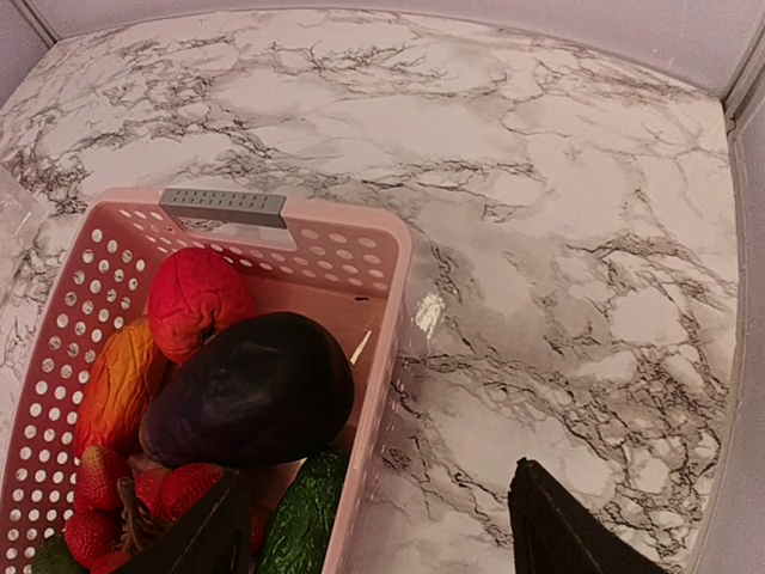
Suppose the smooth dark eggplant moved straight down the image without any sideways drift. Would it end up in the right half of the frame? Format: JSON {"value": "no"}
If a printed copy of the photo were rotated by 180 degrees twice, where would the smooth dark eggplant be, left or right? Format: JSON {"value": "left"}
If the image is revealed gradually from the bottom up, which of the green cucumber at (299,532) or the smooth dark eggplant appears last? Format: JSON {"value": "the smooth dark eggplant"}
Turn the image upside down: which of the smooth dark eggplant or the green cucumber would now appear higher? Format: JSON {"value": "the green cucumber"}
